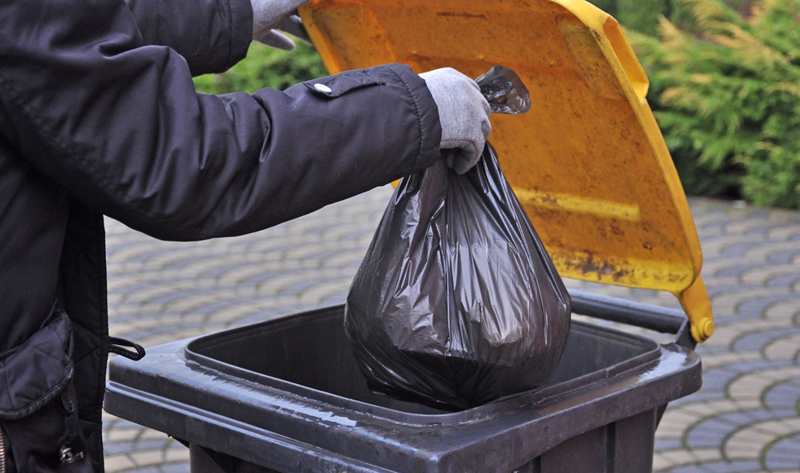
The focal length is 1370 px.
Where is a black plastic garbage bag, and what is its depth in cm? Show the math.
Location: (457, 293)
Endpoints: (452, 408), (506, 97)
Size in pixels = √((506 - 452)² + (408 - 97)²) = 316 px
Real size ≈ 41.2 cm
Distance from the camera = focal length · real size / size in pixels = 1370 · 41.2 / 316 = 178.6 cm
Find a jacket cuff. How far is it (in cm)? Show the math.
Location: (422, 115)
Endpoints: (406, 65), (434, 161)
Size in pixels = √((434 - 406)² + (161 - 65)²) = 100 px
Real size ≈ 11.8 cm
Distance from the camera = focal length · real size / size in pixels = 1370 · 11.8 / 100 = 161.7 cm
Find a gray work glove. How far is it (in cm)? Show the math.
Location: (460, 117)
Endpoints: (448, 68), (471, 166)
Size in pixels = √((471 - 448)² + (166 - 68)²) = 101 px
Real size ≈ 12.3 cm
Distance from the camera = focal length · real size / size in pixels = 1370 · 12.3 / 101 = 166.8 cm
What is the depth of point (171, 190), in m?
1.509
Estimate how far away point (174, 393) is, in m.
1.826
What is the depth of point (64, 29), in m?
1.473
